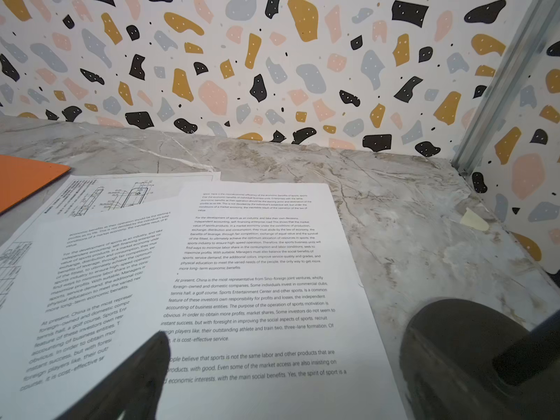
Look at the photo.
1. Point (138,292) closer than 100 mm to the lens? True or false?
False.
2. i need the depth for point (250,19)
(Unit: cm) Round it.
I'd estimate 38 cm.
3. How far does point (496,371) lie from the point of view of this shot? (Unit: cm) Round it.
Close to 16 cm.
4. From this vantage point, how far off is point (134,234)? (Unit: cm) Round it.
Estimated at 27 cm.
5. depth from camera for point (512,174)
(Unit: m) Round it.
0.35 m.
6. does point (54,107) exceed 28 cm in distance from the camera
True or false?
True.
